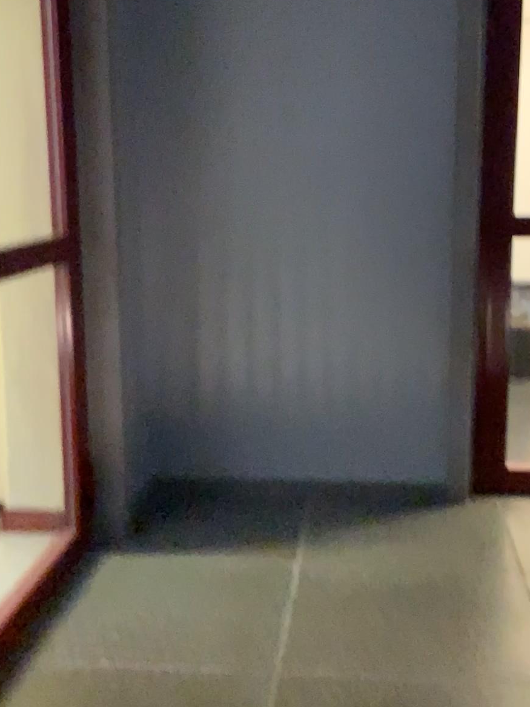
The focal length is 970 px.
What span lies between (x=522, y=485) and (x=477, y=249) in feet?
3.14

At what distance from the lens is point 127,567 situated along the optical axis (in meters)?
3.18

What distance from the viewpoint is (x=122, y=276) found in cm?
380

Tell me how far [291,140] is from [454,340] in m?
0.98

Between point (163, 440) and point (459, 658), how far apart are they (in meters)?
1.68

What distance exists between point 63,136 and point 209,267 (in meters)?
0.84

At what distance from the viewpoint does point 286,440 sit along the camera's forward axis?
3.87m

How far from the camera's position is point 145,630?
109 inches

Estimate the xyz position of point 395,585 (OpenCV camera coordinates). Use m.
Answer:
(0.40, 0.72, 3.04)

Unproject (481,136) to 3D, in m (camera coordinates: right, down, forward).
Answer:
(0.81, -0.82, 3.62)

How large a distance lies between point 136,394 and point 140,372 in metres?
0.10

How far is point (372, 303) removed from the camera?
3716 mm

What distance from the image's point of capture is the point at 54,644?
2690 millimetres

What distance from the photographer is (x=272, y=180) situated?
3.67 metres

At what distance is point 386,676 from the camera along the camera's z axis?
2.52 metres

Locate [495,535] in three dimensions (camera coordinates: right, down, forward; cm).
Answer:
(81, 64, 342)

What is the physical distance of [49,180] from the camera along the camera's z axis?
321cm
